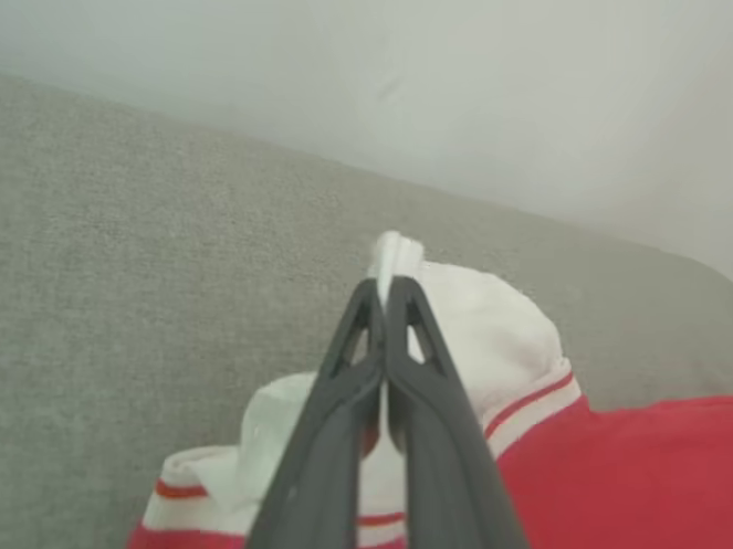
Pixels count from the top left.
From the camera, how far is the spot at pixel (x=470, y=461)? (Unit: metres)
0.066 m

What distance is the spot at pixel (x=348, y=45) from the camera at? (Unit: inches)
17.3 in

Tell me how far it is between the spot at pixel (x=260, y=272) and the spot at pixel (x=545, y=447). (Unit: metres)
0.141 m

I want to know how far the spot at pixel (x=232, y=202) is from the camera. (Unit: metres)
0.249 m

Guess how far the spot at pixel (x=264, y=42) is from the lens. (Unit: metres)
0.419 m

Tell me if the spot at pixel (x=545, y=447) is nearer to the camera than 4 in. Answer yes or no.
no

